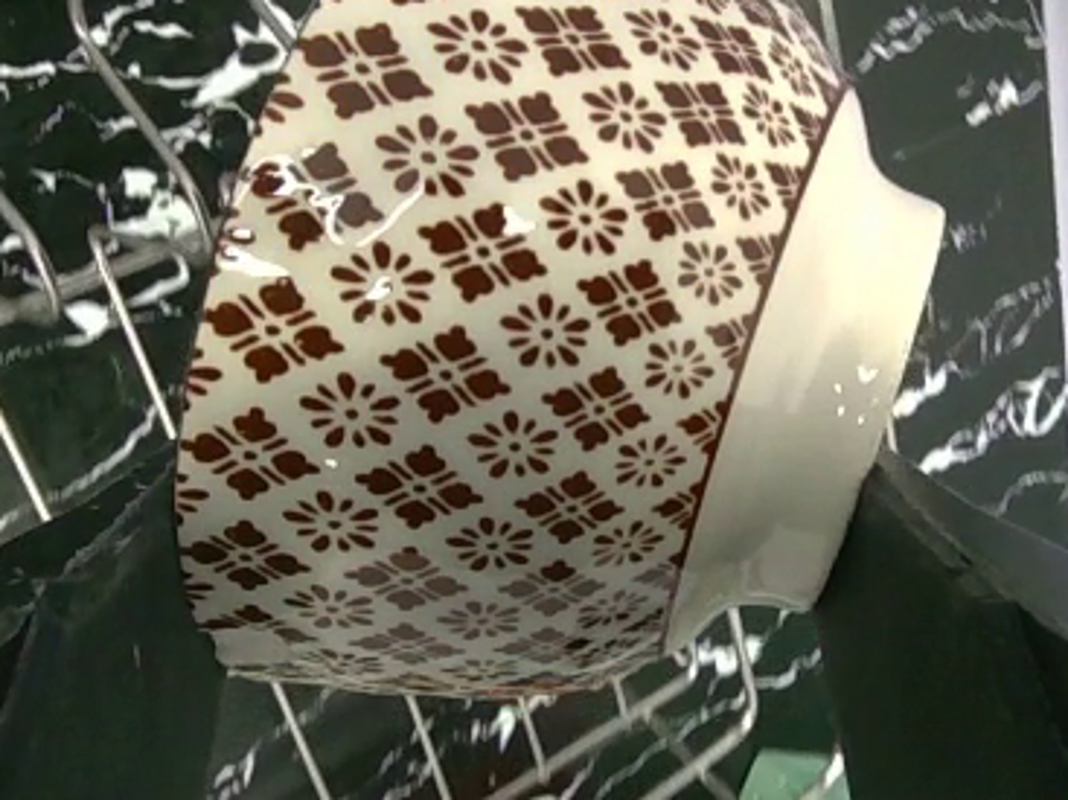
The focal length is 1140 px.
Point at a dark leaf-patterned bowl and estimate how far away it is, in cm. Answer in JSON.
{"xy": [571, 283], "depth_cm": 10.2}
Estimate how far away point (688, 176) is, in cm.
10.8
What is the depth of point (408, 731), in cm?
6.3
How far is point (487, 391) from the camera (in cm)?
10.4
